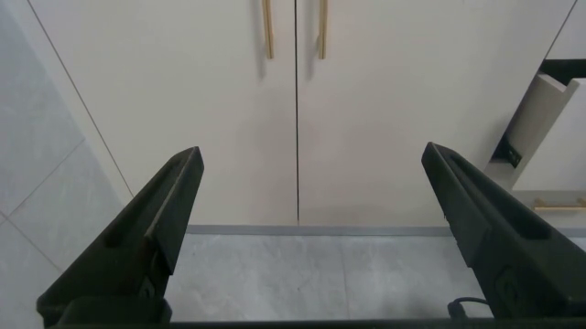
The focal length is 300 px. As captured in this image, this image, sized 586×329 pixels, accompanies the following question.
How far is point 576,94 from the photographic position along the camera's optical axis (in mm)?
435

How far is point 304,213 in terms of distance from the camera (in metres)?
0.742

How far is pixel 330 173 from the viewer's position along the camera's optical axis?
65.1 cm

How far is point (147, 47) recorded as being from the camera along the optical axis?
0.477 m

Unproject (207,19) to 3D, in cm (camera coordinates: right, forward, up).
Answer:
(-13.0, 44.9, 23.6)

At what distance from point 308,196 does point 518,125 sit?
1.455 feet

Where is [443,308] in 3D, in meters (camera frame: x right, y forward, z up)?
(0.364, 0.701, -0.326)

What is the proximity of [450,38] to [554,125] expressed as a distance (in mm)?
219

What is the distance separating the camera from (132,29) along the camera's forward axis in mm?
458

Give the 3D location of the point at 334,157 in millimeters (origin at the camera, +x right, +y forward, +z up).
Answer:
(90, 622, 31)

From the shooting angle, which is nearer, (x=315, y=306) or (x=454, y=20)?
(x=454, y=20)

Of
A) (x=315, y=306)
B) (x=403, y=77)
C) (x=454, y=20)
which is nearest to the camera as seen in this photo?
(x=454, y=20)

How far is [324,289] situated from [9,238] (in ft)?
2.082

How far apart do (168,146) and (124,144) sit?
0.304 feet

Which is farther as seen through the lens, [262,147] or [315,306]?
[315,306]

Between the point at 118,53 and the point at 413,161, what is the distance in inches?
23.24

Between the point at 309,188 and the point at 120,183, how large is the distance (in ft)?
1.427

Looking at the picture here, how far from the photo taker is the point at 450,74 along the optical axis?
498 millimetres

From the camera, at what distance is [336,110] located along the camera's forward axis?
54.9cm

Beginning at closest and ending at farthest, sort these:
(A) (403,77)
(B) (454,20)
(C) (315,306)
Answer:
(B) (454,20) < (A) (403,77) < (C) (315,306)

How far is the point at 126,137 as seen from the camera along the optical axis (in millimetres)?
590

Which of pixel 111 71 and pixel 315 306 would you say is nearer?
pixel 111 71

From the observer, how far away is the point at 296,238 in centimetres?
86.8
